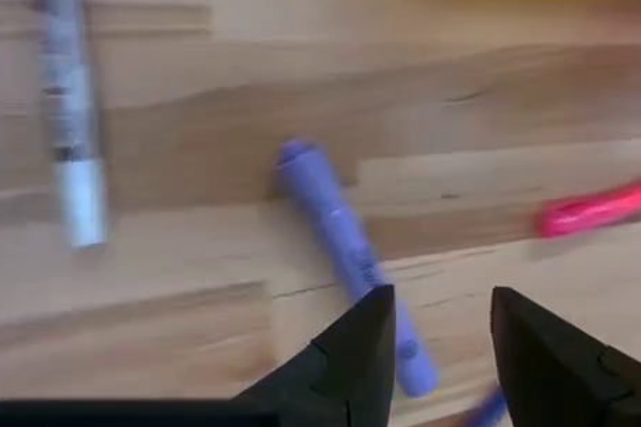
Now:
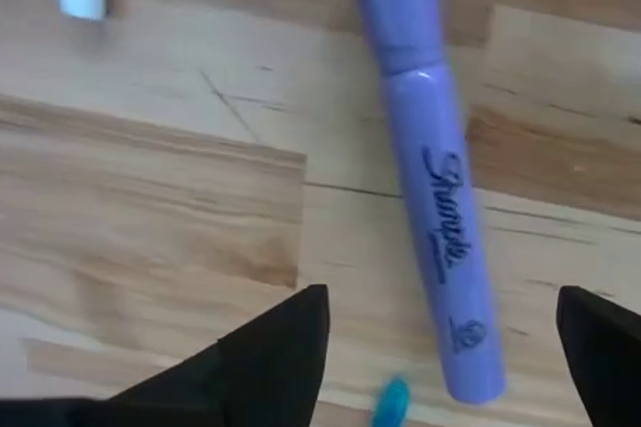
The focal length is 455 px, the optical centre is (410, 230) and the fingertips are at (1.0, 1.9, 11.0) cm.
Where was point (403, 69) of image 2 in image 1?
[328, 212]
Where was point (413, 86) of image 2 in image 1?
[335, 219]
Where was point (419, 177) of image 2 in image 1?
[351, 268]
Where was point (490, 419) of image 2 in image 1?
[434, 406]
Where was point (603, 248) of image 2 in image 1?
[463, 269]
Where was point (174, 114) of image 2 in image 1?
[163, 285]
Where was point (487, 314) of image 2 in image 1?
[414, 334]
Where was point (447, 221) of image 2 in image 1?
[374, 287]
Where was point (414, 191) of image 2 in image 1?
[349, 277]
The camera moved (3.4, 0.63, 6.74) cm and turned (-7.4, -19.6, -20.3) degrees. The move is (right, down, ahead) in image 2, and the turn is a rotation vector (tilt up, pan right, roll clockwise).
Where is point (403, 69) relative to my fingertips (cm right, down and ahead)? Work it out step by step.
In image 1: (328, 212)
Lens distortion: small
With the camera's turn undone = (328, 212) rotated by (7.4, 19.6, 20.3) degrees = (504, 153)
Disparity in x = 504 - 403 = 101 px
Pixels from centre = 504 - 410 = 94 px
Depth = (focal length · move right - pixels from centre · move ahead) / disparity = (455 · 3.4 - 94 · 6.74) / 101 = (1547 - 633.56) / 101 = 913.44 / 101 = 9.0 cm
Right of the camera = (x - centre x) · depth / focal length = (403 - 410) · 9.0 / 455 = -0.1 cm
Down from the camera = (y - centre y) · depth / focal length = (69 - 230) · 9.0 / 455 = -3.2 cm
Offset = (right, down, depth) - fingertips = (-0.1, -3.2, 9.0) - (1.0, 1.9, 11.0) = (-1.1, -5.1, -2.0) cm
Between the fingers? no
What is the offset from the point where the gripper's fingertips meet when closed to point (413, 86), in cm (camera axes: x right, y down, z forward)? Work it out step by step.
In image 1: (335, 219)
Lens distortion: small
With the camera's turn undone = (335, 219) rotated by (7.4, 19.6, 20.3) degrees = (509, 162)
Disparity in x = 509 - 413 = 96 px
Pixels from centre = 509 - 410 = 99 px
Depth = (focal length · move right - pixels from centre · move ahead) / disparity = (455 · 3.4 - 99 · 6.74) / 96 = (1547 - 667.26) / 96 = 879.74 / 96 = 9.2 cm
Right of the camera = (x - centre x) · depth / focal length = (413 - 410) · 9.2 / 455 = 0.1 cm
Down from the camera = (y - centre y) · depth / focal length = (86 - 230) · 9.2 / 455 = -2.9 cm
Offset = (right, down, depth) - fingertips = (0.1, -2.9, 9.2) - (1.0, 1.9, 11.0) = (-0.9, -4.8, -1.8) cm
Between the fingers? no
